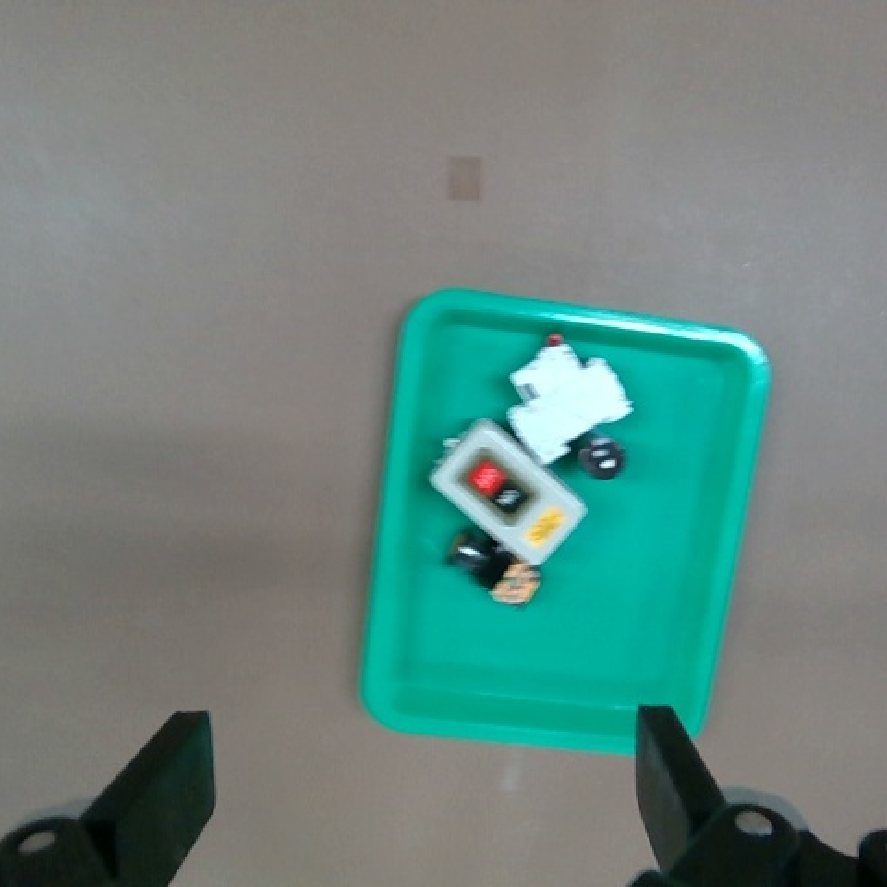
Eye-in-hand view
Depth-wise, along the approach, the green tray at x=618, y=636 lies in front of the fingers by 15.4 in.
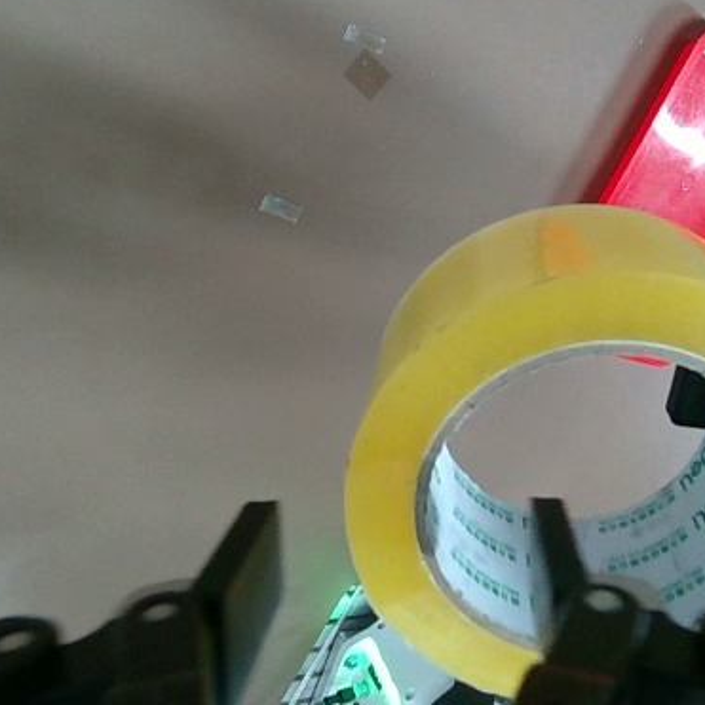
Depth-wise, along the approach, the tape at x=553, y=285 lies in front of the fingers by 0.5 in.
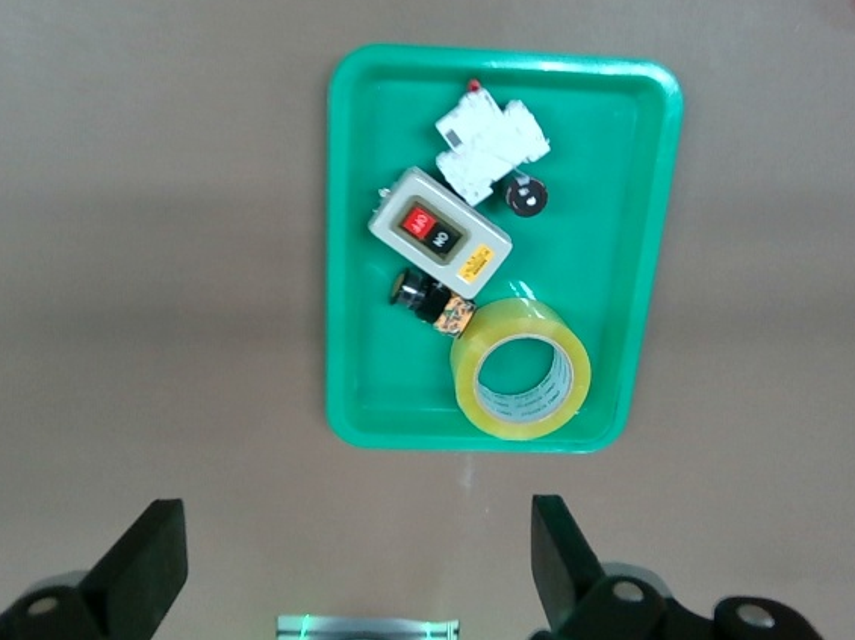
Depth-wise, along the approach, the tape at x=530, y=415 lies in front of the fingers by 13.0 in.
